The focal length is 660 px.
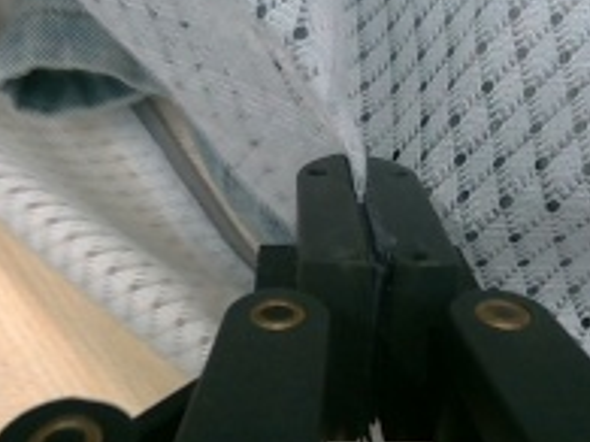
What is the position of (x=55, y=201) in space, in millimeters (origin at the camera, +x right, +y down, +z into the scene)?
(-65, -5, 178)

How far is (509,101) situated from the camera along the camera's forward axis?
0.15m

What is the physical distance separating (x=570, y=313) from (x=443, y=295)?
0.09 meters

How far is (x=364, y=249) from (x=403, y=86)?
0.297ft

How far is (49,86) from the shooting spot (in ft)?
0.58

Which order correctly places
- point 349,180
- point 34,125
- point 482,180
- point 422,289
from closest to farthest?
point 422,289, point 349,180, point 482,180, point 34,125

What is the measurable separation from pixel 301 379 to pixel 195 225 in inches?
4.68

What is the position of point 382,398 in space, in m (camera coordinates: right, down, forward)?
(0.011, 0.021, 0.082)

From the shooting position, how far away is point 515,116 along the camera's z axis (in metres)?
0.15

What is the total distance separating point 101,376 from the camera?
18.4 cm

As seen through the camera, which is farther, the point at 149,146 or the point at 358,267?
the point at 149,146

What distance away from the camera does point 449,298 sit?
7.8cm

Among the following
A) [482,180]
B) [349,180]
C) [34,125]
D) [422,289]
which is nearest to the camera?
[422,289]

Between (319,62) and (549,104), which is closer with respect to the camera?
(319,62)

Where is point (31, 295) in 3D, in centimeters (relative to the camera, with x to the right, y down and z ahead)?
(-7.5, 2.1, 18.9)

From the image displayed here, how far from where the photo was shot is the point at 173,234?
0.582 ft

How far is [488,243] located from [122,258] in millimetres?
90

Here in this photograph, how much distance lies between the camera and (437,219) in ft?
0.29

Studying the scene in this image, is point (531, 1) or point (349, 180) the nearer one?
point (349, 180)

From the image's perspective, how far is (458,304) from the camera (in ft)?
0.24

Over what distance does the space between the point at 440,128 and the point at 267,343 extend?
0.326 ft

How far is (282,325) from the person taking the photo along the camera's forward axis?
0.232ft

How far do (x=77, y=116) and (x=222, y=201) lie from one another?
0.160 feet
